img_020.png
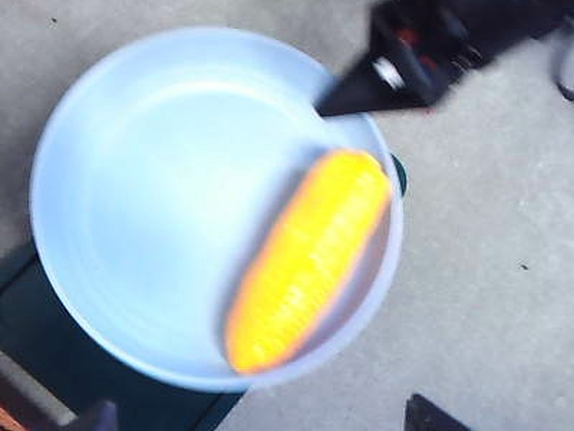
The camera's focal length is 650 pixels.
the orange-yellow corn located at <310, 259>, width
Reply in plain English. 55 millimeters wide.
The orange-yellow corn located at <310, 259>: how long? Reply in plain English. I'd put the orange-yellow corn located at <310, 259> at 150 millimeters.
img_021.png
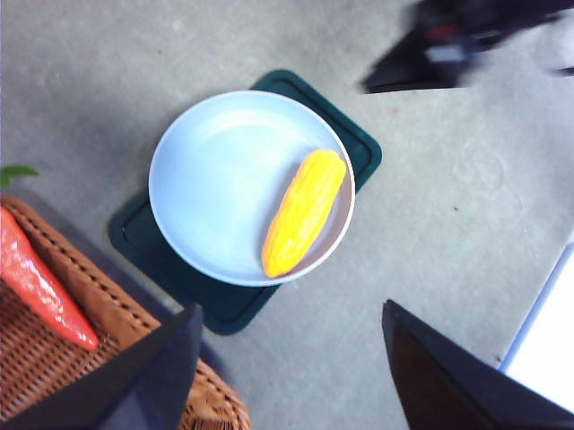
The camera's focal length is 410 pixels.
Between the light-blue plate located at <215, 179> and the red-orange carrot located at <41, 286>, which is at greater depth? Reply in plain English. The more distant is the light-blue plate.
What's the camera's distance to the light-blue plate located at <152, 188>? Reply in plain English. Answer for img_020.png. About 400 millimeters from the camera.
